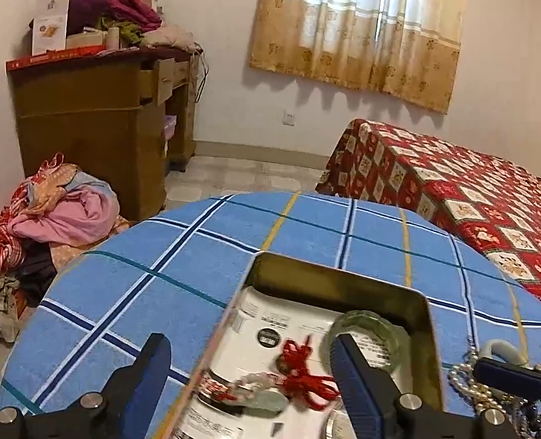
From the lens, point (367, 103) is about 2076 mm away.
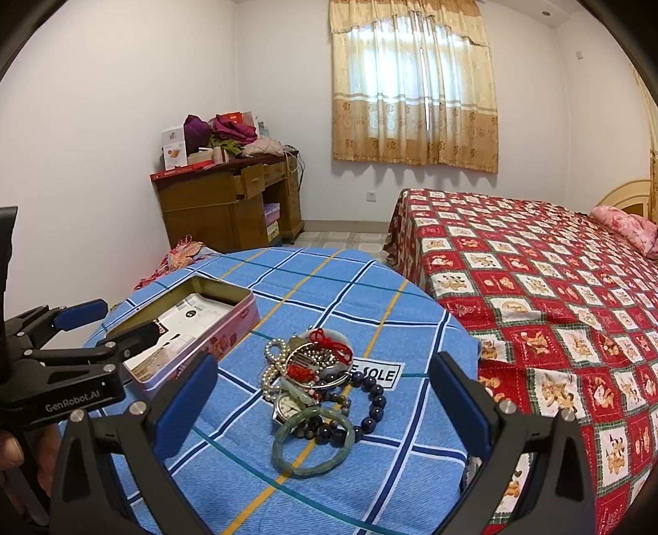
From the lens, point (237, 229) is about 1284 mm away.
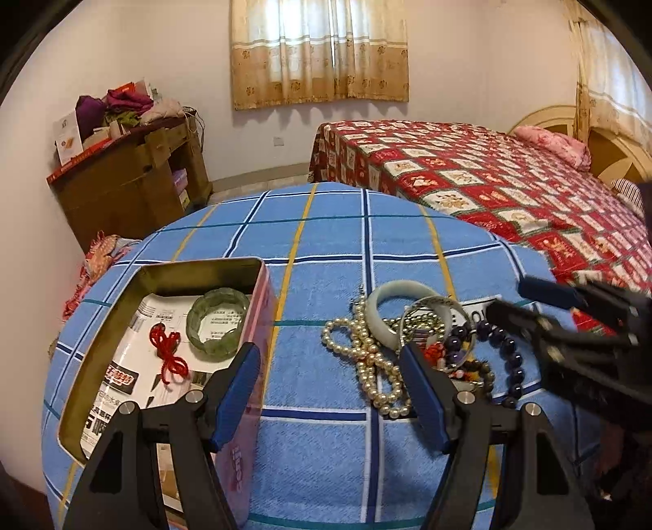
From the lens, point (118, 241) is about 855 mm away.
